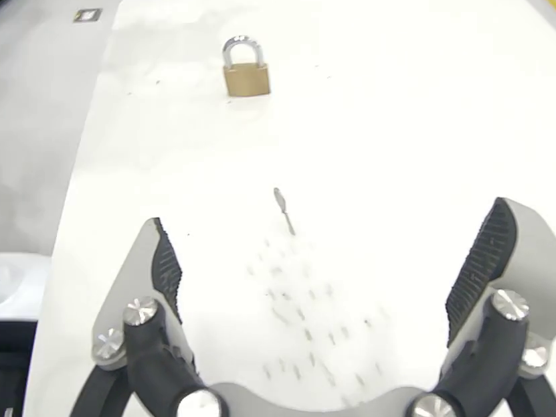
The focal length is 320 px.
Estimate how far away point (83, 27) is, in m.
1.694
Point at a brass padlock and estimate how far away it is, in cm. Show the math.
Location: (245, 79)
Opposite edges: (224, 68), (265, 63)
Size in the image = sqrt((265 - 224)^2 + (68 - 63)^2) = 41 px
Actual size ≈ 4.1 cm
Depth = focal length * actual size / size in the image = 320 * 4.1 / 41 = 32.0 cm
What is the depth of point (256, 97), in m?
0.336
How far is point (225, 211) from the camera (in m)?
0.259
